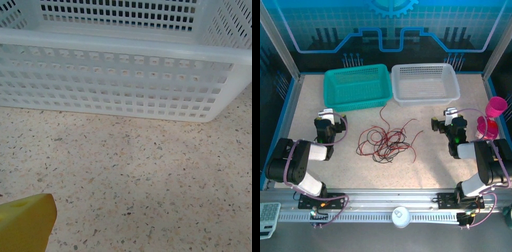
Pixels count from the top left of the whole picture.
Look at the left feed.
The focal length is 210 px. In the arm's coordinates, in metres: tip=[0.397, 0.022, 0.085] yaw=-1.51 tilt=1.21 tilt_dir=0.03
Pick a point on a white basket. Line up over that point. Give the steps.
White basket: at (142, 52)
Where the gripper would land: (148, 245)
Error right in the image ≈ -0.009 m
Error up in the image ≈ 0.081 m
Image right, in the arm's axes = (cos(yaw), sin(yaw)) = (cos(-1.51), sin(-1.51)) = (0.061, -0.998)
Image up, in the arm's axes = (-sin(yaw), cos(yaw)) = (0.998, 0.061)
Move = error right × image right + error up × image up = -0.009 × (0.061, -0.998) + 0.081 × (0.998, 0.061) = (0.080, 0.014) m
Target = tip + move = (0.397, 0.022) + (0.080, 0.014) = (0.477, 0.036) m
Length of the move = √(0.080² + 0.014²) = 0.081 m
Lined up before the move (within 0.02 m)? 0.081 ≥ 0.02, so no
